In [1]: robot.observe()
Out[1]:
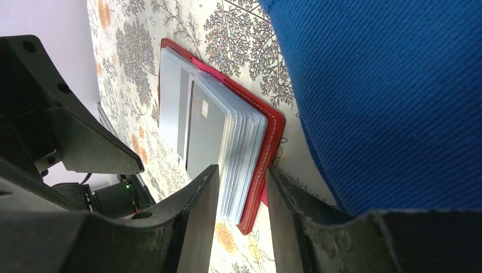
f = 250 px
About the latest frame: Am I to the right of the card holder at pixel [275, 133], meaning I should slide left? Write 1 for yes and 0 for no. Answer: 0
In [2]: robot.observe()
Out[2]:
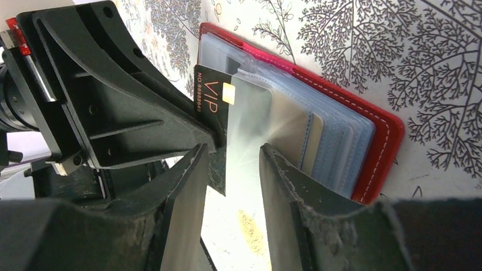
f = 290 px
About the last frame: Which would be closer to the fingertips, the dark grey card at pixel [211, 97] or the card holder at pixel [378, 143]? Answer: dark grey card
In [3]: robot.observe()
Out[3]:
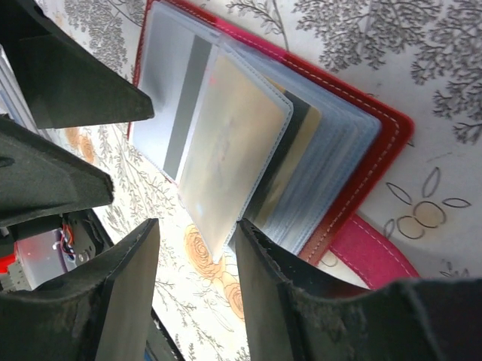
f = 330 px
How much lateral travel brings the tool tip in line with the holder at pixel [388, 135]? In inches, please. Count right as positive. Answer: 3
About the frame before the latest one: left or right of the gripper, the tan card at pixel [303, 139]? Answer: right
